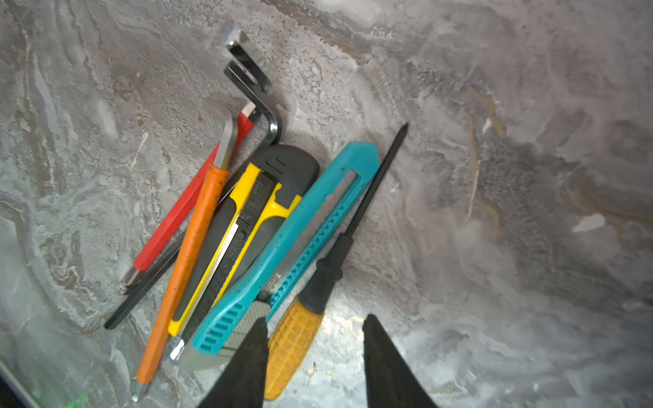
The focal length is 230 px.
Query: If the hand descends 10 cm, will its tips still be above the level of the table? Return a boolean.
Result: False
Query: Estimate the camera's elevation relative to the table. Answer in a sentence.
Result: The camera is 13.6 cm above the table.
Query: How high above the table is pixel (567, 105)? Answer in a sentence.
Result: Pixel (567, 105) is 0.0 cm above the table.
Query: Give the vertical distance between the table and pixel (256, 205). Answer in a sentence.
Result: Pixel (256, 205) is 1.7 cm above the table.
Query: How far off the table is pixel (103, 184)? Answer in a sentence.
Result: Measured up from the table, pixel (103, 184) is at 0.0 cm.
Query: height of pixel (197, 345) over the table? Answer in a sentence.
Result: Measured up from the table, pixel (197, 345) is at 2.9 cm.
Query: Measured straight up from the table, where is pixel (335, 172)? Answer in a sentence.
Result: Relative to the table, the height of pixel (335, 172) is 2.1 cm.
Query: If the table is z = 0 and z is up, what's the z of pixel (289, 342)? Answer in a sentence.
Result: Relative to the table, the height of pixel (289, 342) is 2.0 cm.
